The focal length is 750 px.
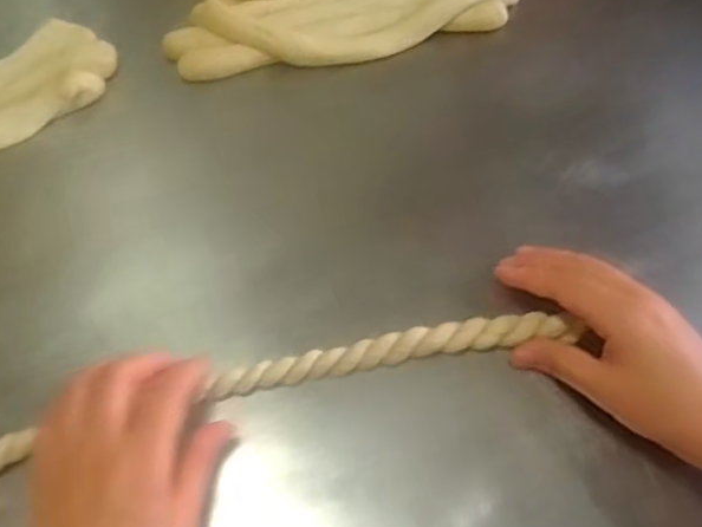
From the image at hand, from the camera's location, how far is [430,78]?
564 millimetres

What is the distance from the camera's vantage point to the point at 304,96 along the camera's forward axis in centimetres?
56.3

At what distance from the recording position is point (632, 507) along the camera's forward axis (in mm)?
413

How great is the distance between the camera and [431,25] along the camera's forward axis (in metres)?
0.589

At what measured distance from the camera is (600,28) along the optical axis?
1.928ft

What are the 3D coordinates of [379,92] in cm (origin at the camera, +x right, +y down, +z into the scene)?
(2.0, -12.9, 56.0)

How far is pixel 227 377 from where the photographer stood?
41.9cm

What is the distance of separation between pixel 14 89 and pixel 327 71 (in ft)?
0.764

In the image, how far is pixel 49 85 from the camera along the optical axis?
53.9cm

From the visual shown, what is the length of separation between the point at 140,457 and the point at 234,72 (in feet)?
1.068

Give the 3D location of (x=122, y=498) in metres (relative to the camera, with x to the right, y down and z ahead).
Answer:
(-0.102, 0.102, 0.330)

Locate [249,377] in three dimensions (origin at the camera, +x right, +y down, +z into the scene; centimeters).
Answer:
(-5.8, 6.3, 42.0)

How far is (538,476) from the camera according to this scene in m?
0.410

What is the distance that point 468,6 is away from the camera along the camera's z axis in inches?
23.17

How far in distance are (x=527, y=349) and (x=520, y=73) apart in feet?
0.747
